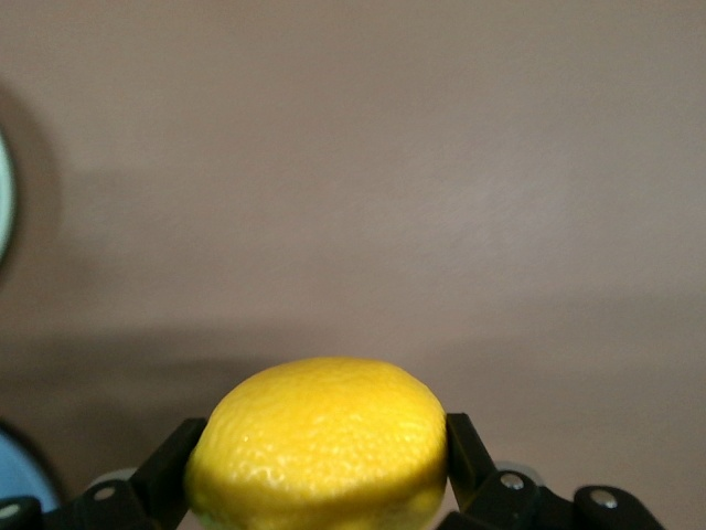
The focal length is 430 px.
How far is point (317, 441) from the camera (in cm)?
11.8
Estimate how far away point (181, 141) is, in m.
0.274
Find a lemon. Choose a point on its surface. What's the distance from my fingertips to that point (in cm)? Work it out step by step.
Where the fingertips would meet: pixel (327, 422), depth ≈ 16.4 cm
Lemon: pixel (322, 442), depth ≈ 11.8 cm
Forward = object depth - fingertip depth = 11.8 - 16.4 = -4.6 cm
Right of the fingertips ≈ 0.2 cm
Down from the fingertips ≈ -1.1 cm
Straight-line distance = √(forward² + right² + down²) = √((-4.6)² + 0.2² + (-1.1)²) = 4.7 cm
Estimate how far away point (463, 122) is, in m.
0.283
